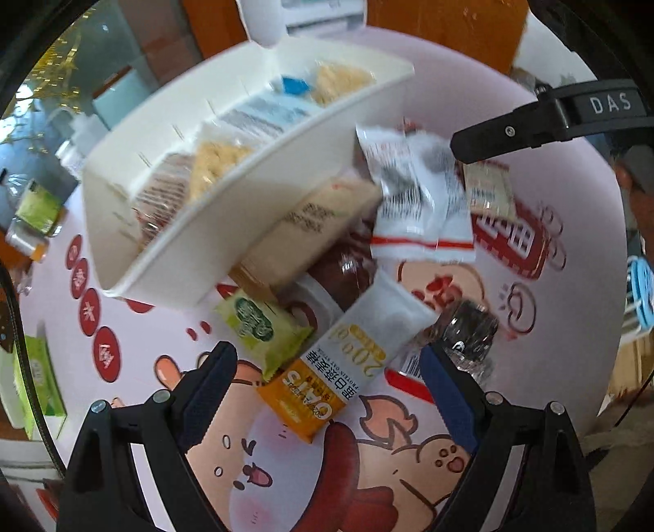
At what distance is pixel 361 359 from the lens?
148 mm

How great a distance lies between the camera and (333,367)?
0.149 m

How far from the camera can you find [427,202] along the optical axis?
154mm

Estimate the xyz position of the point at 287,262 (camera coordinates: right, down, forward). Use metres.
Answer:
(-0.025, -0.010, 0.168)

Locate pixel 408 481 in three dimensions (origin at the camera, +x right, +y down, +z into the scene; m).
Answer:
(0.062, 0.151, 0.133)

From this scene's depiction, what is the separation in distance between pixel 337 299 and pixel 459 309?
0.285ft

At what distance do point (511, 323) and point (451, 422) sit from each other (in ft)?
0.476

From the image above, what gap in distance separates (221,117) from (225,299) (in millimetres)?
195

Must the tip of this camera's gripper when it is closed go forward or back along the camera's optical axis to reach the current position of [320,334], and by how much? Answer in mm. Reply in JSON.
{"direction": "forward", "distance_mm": 46}

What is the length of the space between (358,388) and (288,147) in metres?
0.154

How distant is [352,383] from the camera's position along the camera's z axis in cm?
14.3

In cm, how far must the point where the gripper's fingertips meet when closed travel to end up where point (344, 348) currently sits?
2.5

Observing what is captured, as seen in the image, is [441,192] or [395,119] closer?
[441,192]

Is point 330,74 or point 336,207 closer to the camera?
point 336,207

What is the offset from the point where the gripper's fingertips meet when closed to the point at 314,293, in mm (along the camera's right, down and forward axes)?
(-7, -24, 40)

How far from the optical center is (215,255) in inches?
6.44

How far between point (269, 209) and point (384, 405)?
0.162 m

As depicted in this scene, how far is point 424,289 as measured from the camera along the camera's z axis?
0.597 ft

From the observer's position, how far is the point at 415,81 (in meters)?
0.288

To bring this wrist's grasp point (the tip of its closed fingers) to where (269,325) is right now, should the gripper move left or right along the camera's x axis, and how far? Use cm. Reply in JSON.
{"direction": "left", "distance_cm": 3.7}

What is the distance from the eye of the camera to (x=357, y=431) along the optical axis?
0.151 metres

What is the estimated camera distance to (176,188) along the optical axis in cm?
18.0

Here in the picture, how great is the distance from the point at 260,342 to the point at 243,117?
0.724ft

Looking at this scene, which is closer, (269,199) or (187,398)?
(187,398)

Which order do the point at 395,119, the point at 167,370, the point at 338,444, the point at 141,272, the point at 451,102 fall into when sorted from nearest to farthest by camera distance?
the point at 141,272
the point at 338,444
the point at 167,370
the point at 395,119
the point at 451,102

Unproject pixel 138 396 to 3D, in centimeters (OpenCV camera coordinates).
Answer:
(-17.3, 11.0, 16.6)

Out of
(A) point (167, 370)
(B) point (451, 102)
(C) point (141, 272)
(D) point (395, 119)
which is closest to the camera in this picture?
(C) point (141, 272)
